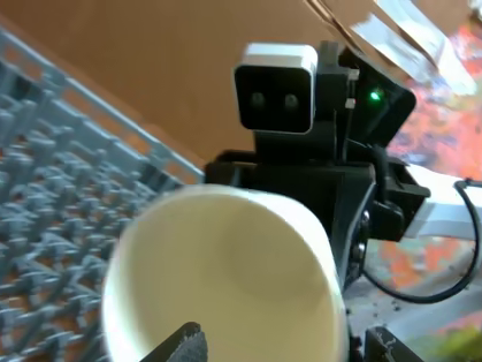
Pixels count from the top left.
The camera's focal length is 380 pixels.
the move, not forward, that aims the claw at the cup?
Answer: 0.019 meters to the left; 0.007 meters up.
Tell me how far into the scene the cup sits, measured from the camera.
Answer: Approximately 0.115 meters.
